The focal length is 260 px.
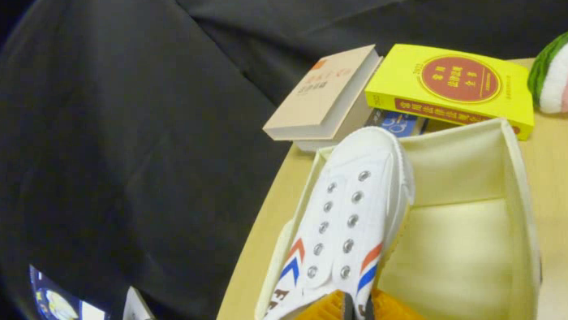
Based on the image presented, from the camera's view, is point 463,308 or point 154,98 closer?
point 463,308

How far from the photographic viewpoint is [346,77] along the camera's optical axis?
48.2 cm

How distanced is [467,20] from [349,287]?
68.9cm

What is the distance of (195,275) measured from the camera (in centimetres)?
78.9

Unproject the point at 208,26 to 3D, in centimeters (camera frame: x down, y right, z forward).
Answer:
(-51.9, -30.8, 77.1)

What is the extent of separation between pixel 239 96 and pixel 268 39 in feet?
0.802

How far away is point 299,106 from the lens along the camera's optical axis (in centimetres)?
51.1

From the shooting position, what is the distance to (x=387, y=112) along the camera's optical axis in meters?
0.413

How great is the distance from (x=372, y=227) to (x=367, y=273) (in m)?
0.029

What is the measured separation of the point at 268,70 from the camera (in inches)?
33.87

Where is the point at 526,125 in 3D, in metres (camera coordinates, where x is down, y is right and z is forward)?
(-0.063, 0.323, 0.241)

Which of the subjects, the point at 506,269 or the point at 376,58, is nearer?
the point at 506,269

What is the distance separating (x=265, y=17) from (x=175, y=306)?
1.112m

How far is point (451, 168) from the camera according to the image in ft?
0.705

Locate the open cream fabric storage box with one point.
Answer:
(520, 214)

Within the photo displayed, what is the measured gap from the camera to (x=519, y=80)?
11.09 inches

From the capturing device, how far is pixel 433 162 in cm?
21.7

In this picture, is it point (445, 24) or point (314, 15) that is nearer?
point (445, 24)
